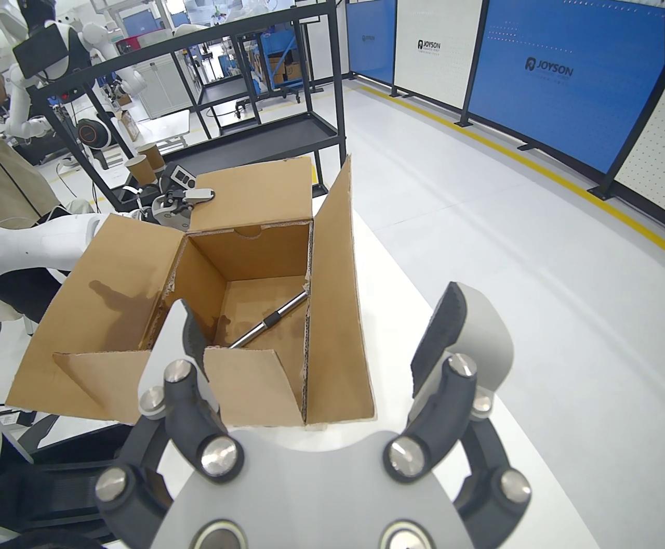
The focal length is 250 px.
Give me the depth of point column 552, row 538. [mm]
271 millimetres
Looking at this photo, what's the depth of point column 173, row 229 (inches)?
16.8 inches
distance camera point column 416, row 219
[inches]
61.3 inches
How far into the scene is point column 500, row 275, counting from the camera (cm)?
123.4 centimetres
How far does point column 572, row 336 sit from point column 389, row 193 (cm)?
127.9 centimetres
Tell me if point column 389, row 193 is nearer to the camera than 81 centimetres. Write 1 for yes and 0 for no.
0
